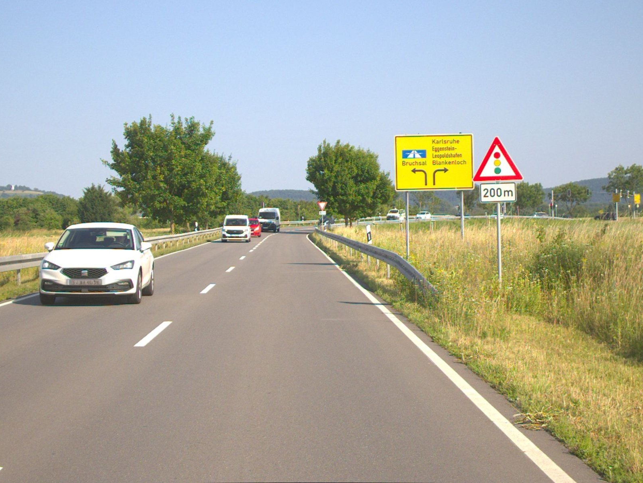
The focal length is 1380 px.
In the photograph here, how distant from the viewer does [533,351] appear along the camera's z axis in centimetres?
1512

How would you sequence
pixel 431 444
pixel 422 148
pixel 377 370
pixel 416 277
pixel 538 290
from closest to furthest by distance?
1. pixel 431 444
2. pixel 377 370
3. pixel 538 290
4. pixel 416 277
5. pixel 422 148

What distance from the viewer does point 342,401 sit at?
1161 cm

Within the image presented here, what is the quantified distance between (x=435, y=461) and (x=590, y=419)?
1971mm

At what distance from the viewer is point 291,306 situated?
23.8m

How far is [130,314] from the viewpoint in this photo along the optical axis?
2177cm

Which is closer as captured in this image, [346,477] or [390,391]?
[346,477]

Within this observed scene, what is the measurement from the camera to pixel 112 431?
993cm

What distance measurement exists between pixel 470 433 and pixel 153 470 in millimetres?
2599

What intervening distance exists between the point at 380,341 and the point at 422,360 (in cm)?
234

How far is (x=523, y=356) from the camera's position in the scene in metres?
14.7

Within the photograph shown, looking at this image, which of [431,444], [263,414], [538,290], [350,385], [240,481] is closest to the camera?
[240,481]

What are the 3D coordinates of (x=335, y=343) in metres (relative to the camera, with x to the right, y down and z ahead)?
(0.17, 1.24, 16.85)

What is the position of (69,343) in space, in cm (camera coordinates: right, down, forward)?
(-310, 124, 1694)

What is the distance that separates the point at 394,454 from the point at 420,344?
7742 mm

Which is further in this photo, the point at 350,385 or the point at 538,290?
the point at 538,290

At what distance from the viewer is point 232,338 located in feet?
57.6

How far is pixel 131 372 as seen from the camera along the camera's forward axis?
540 inches

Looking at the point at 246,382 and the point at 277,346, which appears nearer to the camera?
the point at 246,382

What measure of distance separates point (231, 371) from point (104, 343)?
140 inches

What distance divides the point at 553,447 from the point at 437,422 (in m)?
1.29

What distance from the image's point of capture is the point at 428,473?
8303mm

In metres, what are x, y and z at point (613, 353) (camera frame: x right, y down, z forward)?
(3.46, 1.31, 16.37)
